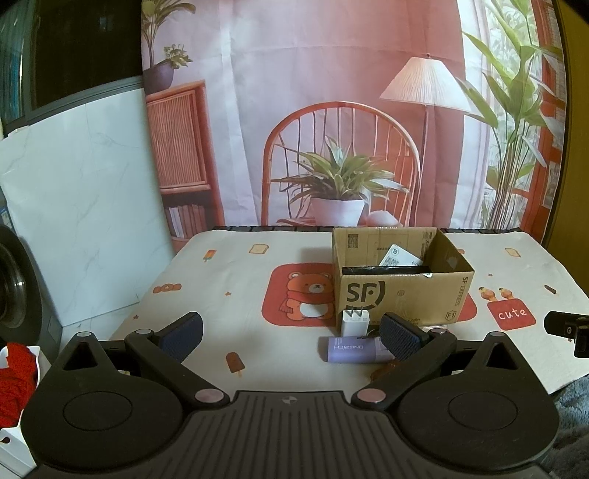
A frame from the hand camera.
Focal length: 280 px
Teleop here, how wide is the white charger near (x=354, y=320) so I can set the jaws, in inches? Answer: 1.5 inches
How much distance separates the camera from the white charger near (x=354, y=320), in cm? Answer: 35.9 centimeters
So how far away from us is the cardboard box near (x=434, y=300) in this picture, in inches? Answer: 14.0 inches
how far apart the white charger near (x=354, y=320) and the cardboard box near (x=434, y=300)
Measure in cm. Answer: 12.4 centimeters
